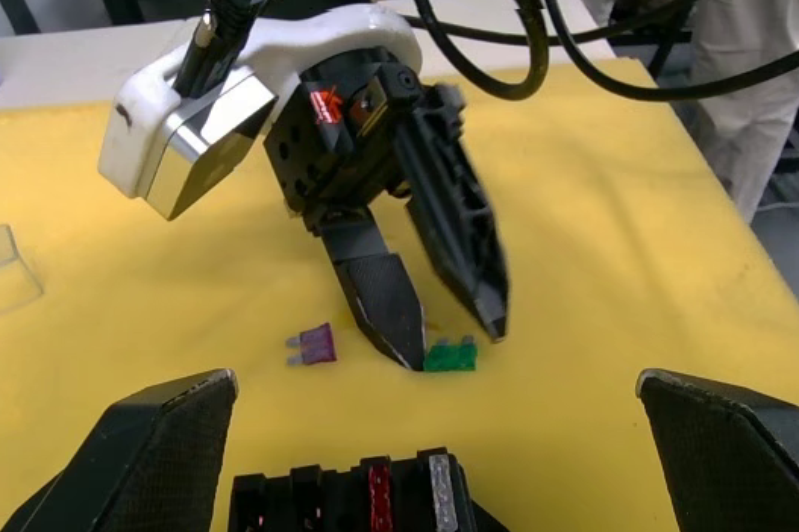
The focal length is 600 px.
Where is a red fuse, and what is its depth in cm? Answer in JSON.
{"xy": [381, 500], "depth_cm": 14.8}
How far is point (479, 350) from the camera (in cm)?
21.9
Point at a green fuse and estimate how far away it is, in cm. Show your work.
Position in the image: (449, 356)
Opposite edges: (426, 354), (476, 354)
Size in pixels = 476 − 426 = 50 px
Real size ≈ 1.8 cm
Depth = focal length × real size ÷ size in pixels = 600 × 1.8 ÷ 50 = 21.6 cm
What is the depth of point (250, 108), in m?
0.178
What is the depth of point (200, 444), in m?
0.087
